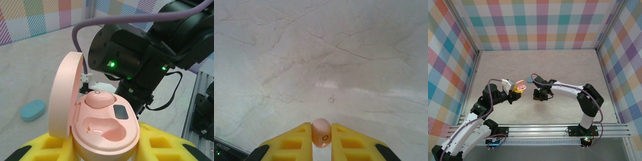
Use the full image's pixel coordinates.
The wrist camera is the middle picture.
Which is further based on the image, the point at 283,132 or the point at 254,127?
the point at 254,127

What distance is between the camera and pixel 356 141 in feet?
0.231

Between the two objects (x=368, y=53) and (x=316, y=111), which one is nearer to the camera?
(x=368, y=53)

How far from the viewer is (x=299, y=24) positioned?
11.6 cm

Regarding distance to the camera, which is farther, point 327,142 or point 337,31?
point 337,31

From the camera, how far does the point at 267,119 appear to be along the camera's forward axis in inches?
7.72

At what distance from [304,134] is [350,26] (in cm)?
8.3

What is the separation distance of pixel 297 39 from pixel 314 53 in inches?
0.82

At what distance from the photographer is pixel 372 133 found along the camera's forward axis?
0.130m

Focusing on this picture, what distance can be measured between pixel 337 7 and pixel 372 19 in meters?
0.028

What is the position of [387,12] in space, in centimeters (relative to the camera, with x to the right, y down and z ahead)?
(4.6, -4.6, 8.7)

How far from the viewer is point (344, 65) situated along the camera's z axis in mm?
114

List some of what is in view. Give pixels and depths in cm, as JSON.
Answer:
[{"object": "pale marbled table", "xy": [314, 50], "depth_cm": 12.0}]

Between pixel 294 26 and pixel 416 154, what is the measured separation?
162 millimetres

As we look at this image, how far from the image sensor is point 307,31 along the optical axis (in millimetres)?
116

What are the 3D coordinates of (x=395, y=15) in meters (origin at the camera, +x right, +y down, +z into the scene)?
(0.050, -0.043, 0.086)

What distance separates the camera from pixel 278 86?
15.9 cm

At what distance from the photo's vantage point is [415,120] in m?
0.108
